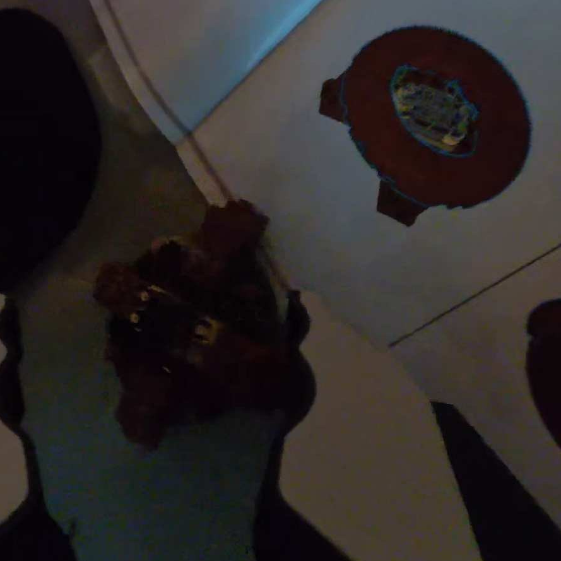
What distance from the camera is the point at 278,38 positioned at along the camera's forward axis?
6.96 inches

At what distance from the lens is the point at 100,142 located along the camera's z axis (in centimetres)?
20.1

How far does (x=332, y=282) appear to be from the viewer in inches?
6.17

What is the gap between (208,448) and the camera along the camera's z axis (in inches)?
6.36

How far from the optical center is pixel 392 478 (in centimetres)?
7.8

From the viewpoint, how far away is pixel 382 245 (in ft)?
0.504

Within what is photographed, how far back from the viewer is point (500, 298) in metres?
0.141
